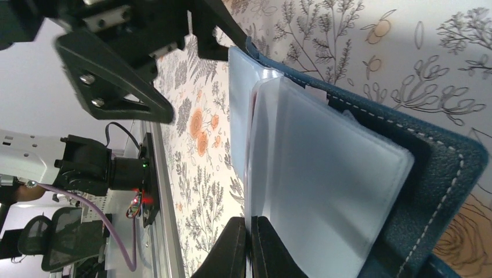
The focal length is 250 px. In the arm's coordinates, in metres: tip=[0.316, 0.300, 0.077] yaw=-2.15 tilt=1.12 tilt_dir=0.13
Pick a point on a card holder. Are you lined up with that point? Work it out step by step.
Card holder: at (446, 173)
Going straight down, the gripper lands at: (355, 226)
Offset right in the image ~ 0.060 m
Offset up in the image ~ 0.014 m
Image right, in the arm's axes = (cos(yaw), sin(yaw)) = (cos(-2.15), sin(-2.15)) = (-0.547, -0.837)
Image up, in the arm's axes = (-sin(yaw), cos(yaw)) = (0.837, -0.547)
Move = offset right * image right + offset up * image up = 0.060 * (-0.547, -0.837) + 0.014 * (0.837, -0.547) = (-0.021, -0.058) m
Goal = tip + move = (0.316, 0.300) + (-0.021, -0.058) = (0.295, 0.242) m
Length of the move = sqrt((-0.021)**2 + (-0.058)**2) = 0.062 m
Lined up (within 0.02 m)? 0.062 >= 0.02, so no
